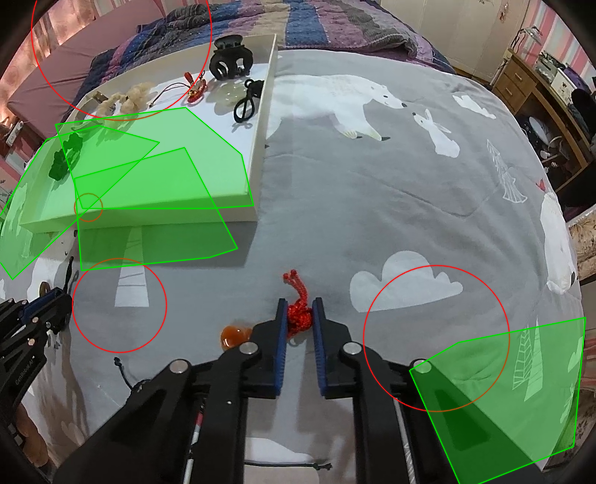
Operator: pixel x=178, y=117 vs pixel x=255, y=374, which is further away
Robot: Pixel x=178, y=117.
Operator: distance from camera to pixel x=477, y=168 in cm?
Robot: 15.5 cm.
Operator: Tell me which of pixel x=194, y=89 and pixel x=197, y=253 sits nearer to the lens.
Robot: Pixel x=197, y=253.
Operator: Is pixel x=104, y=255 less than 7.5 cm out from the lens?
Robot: No.
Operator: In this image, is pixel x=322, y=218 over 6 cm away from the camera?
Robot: Yes.
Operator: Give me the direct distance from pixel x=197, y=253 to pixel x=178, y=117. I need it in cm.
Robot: 14.7 cm.
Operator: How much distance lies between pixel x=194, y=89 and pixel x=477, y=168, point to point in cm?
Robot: 28.9 cm.
